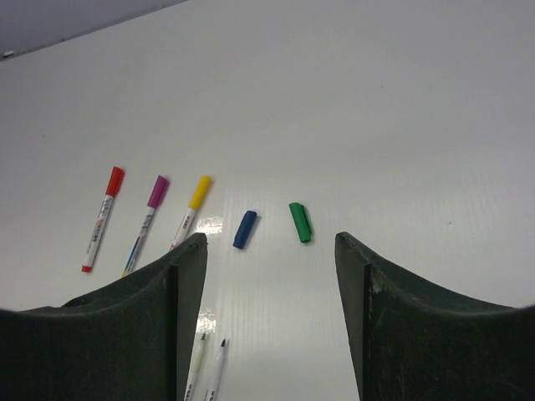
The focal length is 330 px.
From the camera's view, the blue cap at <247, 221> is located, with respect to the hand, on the left.
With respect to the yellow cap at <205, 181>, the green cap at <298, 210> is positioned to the right in the frame.
